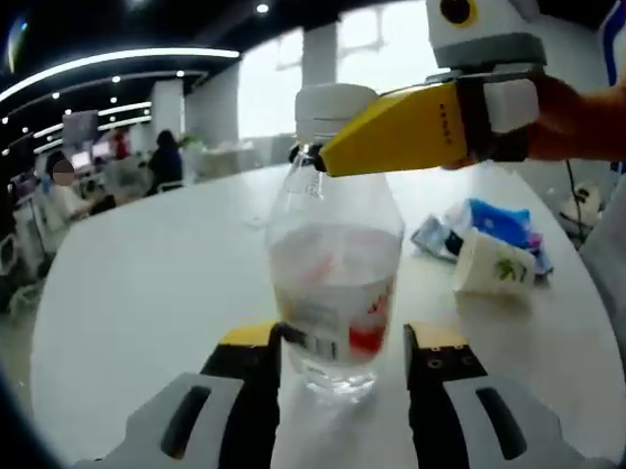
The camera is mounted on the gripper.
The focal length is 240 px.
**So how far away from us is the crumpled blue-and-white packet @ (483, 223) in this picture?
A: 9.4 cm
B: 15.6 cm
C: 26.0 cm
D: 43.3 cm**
C

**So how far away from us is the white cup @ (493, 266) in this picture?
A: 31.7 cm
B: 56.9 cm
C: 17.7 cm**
C

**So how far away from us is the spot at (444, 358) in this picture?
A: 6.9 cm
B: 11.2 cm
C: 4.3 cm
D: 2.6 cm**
A

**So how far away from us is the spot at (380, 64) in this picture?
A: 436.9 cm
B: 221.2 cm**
B

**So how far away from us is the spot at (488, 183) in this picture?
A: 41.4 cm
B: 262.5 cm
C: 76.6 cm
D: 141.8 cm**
C

